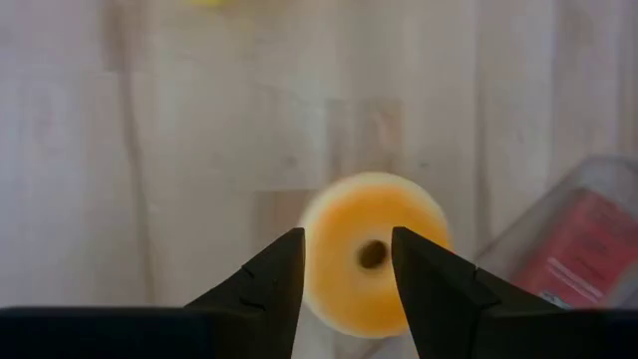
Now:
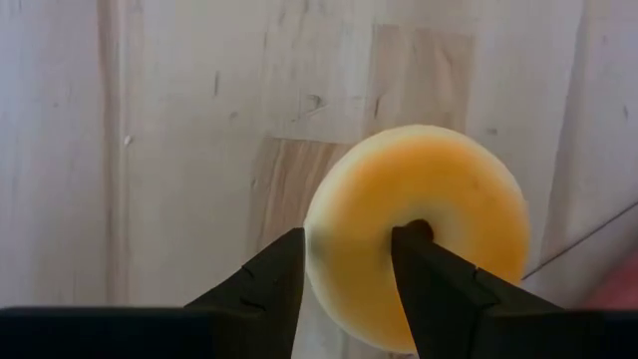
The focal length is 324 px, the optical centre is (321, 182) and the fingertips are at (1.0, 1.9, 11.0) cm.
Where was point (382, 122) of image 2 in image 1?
[341, 169]
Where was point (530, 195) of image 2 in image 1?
[456, 213]
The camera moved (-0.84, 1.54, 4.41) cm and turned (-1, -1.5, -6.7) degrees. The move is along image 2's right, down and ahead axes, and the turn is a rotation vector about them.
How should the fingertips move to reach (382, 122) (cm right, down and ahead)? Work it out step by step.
Same point in image 1: (341, 169)
Lens distortion: small
With the camera's turn undone = (341, 169) rotated by (1, 1.5, 6.7) degrees = (351, 166)
Shift in y = 166 - 122 = 44 px
Pixels from centre = 166 - 182 = -16 px
Depth = (focal length * move down - pixels from centre * move ahead) / shift = (324 * 1.54 - (-16) * 4.41) / 44 = (498.96 - (-70.56)) / 44 = 569.52 / 44 = 12.9 cm
Right of the camera = (x - centre x) * depth / focal length = (382 - 321) * 12.9 / 324 = 2.4 cm
Down from the camera = (y - centre y) * depth / focal length = (122 - 182) * 12.9 / 324 = -2.4 cm
From the fingertips = (right, down, depth) - fingertips = (2.4, -2.4, 12.9) - (1.0, 1.9, 11.0) = (1.4, -4.3, 1.9) cm
Would the fingertips close on that exact spot? no
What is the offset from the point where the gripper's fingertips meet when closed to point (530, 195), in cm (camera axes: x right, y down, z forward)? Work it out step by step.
Same point in image 1: (456, 213)
Lens distortion: small
With the camera's turn undone = (456, 213) rotated by (1, 1.5, 6.7) degrees = (461, 224)
Shift in x = 461 - 530 = -69 px
Pixels from centre = 461 - 321 = 140 px
Depth = (focal length * move right - pixels from centre * move ahead) / shift = (324 * (-0.84) - 140 * 4.41) / (-69) = (-272.16 - 617.4) / (-69) = -889.56 / (-69) = 12.9 cm
Right of the camera = (x - centre x) * depth / focal length = (530 - 321) * 12.9 / 324 = 8.3 cm
Down from the camera = (y - centre y) * depth / focal length = (195 - 182) * 12.9 / 324 = 0.5 cm
From the fingertips = (right, down, depth) - fingertips = (8.3, 0.5, 12.9) - (1.0, 1.9, 11.0) = (7.3, -1.4, 1.9) cm
Would the fingertips close on that exact spot? no
